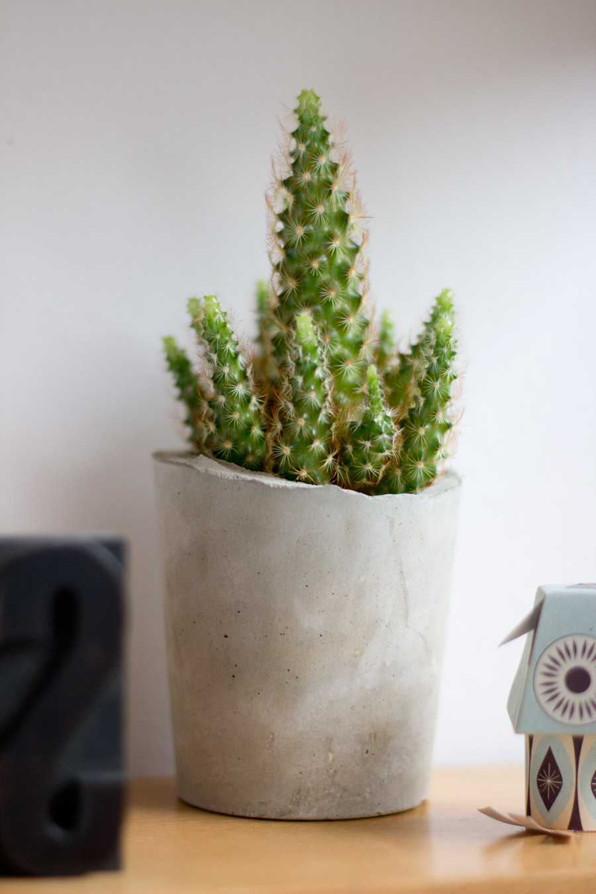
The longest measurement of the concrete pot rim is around 3.2 in.
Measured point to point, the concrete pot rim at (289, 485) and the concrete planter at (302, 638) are 1.6 in apart.
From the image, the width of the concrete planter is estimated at 2.8 in.
